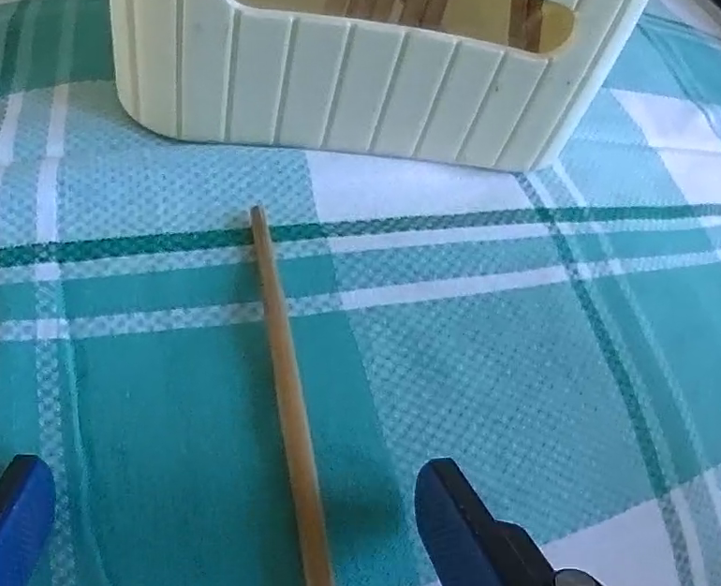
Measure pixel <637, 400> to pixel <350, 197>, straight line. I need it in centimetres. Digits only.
10.6
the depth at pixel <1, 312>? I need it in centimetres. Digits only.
12.1
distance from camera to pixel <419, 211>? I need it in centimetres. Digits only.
17.4
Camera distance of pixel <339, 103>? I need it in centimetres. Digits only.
16.1
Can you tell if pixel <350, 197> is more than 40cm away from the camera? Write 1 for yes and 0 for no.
0
